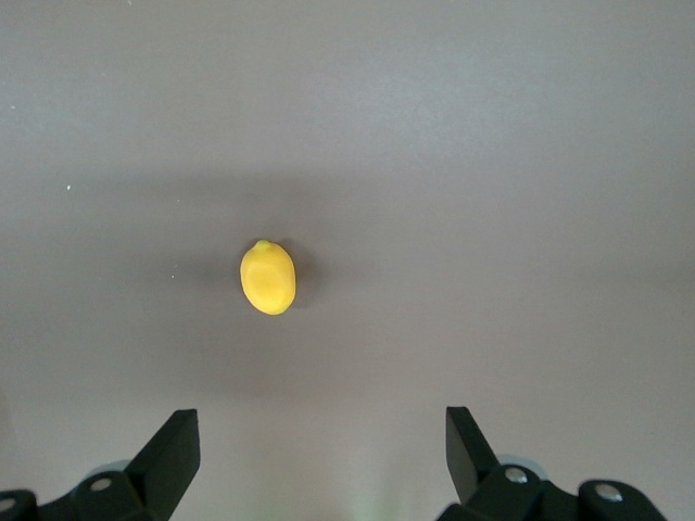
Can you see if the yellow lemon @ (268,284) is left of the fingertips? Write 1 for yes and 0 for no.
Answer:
1
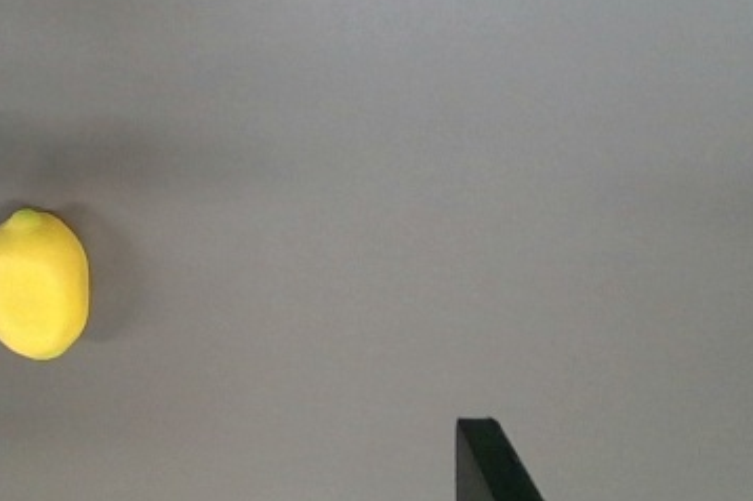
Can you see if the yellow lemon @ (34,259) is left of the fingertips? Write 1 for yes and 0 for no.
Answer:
1
